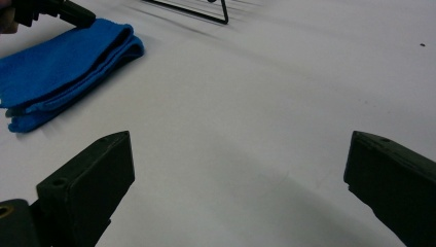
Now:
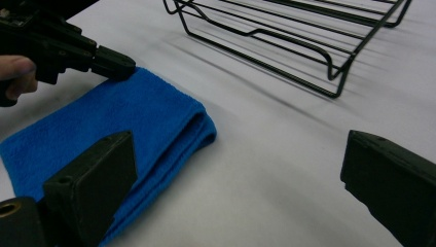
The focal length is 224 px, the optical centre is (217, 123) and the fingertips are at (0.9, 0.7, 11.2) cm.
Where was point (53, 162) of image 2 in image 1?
[27, 73]
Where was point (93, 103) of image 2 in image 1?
[61, 41]
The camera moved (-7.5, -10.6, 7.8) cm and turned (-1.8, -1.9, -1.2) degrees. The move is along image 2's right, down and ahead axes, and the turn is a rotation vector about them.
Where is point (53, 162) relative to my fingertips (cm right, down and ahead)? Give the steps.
Match in image 1: (27, 73)
Lens distortion: small
Corrected for the turn = (27, 73) rotated by (1.8, 1.9, 1.2) degrees = (39, 63)
Disparity in y = 63 - 162 = -99 px
Pixels from centre = 63 - 123 = -60 px
Depth = (focal length * move down - pixels from centre * move ahead) / disparity = (224 * (-10.6) - (-60) * 7.8) / (-99) = (-2374.4 - (-468)) / (-99) = -1906.4 / (-99) = 19.3 cm
Right of the camera ~ -14.3 cm
Down from the camera ~ 3.4 cm
From the fingertips = (right, down, depth) - fingertips = (-14.3, 3.4, 19.3) - (0.9, 0.7, 11.2) = (-15.2, 2.7, 8.1) cm
Between the fingers? no
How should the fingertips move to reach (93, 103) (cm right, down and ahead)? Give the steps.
Match in image 1: (61, 41)
Lens distortion: small
Corrected for the turn = (61, 41) rotated by (1.8, 1.9, 1.2) degrees = (72, 32)
Disparity in y = 32 - 103 = -71 px
Pixels from centre = 32 - 123 = -91 px
Depth = (focal length * move down - pixels from centre * move ahead) / disparity = (224 * (-10.6) - (-91) * 7.8) / (-71) = (-2374.4 - (-709.8)) / (-71) = -1664.6 / (-71) = 23.4 cm
Right of the camera = (x - centre x) * depth / focal length = (93 - 217) * 23.4 / 224 = -13.0 cm
Down from the camera = (y - centre y) * depth / focal length = (103 - 123) * 23.4 / 224 = -2.1 cm
From the fingertips = (right, down, depth) - fingertips = (-13.0, -2.1, 23.4) - (0.9, 0.7, 11.2) = (-13.9, -2.8, 12.2) cm
Between the fingers? no
